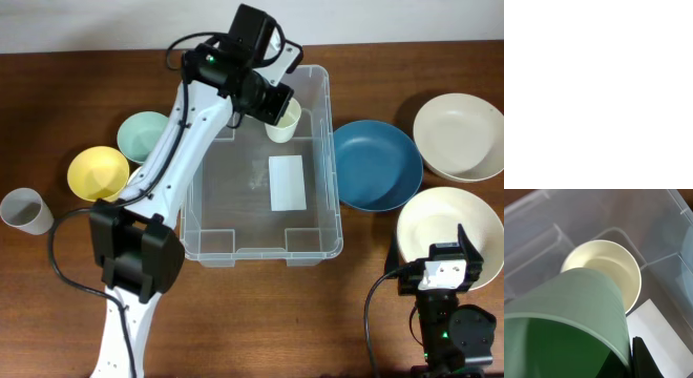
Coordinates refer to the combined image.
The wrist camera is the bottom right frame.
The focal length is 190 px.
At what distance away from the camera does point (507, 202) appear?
288mm

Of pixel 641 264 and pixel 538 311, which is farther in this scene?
pixel 641 264

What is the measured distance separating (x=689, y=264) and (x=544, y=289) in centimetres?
14.3

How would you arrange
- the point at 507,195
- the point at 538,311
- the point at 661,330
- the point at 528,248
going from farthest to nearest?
the point at 507,195 > the point at 661,330 > the point at 528,248 > the point at 538,311

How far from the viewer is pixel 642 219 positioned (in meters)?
0.208

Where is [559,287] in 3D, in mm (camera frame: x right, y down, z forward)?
(-18, 2, 96)

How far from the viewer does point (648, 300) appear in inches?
10.48

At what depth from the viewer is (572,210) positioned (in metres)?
0.177

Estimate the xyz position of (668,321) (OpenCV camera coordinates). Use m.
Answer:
(0.103, 0.056, 0.264)

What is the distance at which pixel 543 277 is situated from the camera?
0.265m

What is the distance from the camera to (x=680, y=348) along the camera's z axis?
261 mm

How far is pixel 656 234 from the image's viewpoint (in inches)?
7.81

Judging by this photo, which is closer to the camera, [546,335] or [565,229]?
[546,335]

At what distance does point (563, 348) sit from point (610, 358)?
0.067 meters

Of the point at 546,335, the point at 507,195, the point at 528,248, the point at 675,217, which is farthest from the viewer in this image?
the point at 507,195

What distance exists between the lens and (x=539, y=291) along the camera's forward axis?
0.091 m

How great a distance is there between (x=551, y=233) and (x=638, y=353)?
0.489 ft

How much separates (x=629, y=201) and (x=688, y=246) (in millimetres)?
86

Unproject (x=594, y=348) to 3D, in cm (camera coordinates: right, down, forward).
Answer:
(-0.2, 4.4, 13.1)

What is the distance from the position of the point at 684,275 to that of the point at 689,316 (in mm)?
97

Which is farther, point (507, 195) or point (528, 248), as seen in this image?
point (507, 195)

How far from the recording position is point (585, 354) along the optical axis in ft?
0.426

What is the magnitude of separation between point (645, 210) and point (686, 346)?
0.201 metres
